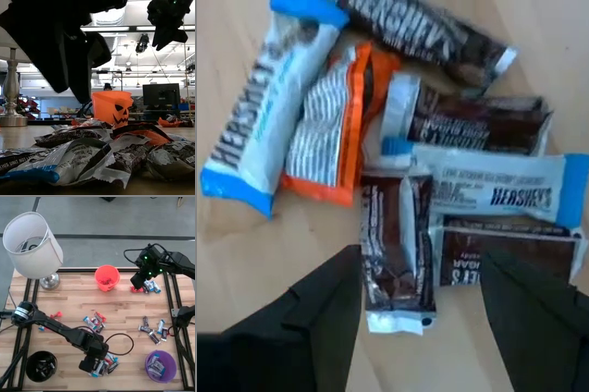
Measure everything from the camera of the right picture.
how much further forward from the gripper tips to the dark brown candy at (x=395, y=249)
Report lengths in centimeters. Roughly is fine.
3 cm
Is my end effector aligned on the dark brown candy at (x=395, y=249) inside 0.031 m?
yes
